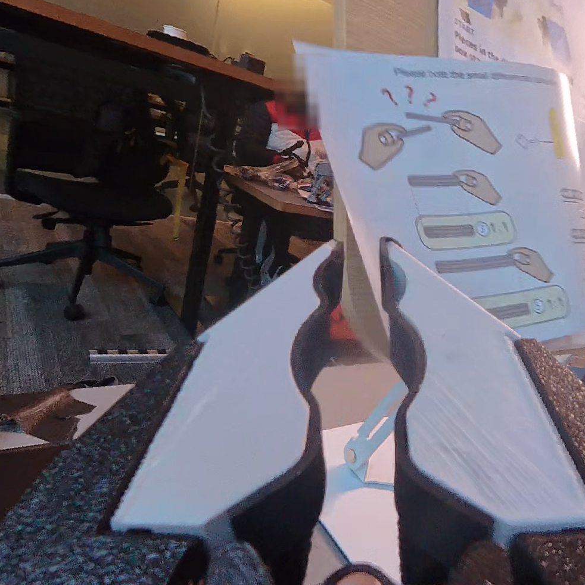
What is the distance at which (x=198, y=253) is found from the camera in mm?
2041

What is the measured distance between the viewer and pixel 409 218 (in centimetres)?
17.4

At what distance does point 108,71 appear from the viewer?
141.3 cm

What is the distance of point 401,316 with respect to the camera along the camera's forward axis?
101 mm

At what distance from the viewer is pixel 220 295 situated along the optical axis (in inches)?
97.87

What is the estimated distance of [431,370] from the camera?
0.282ft

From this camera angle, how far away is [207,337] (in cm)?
10.1

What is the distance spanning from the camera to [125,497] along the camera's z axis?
0.072 meters
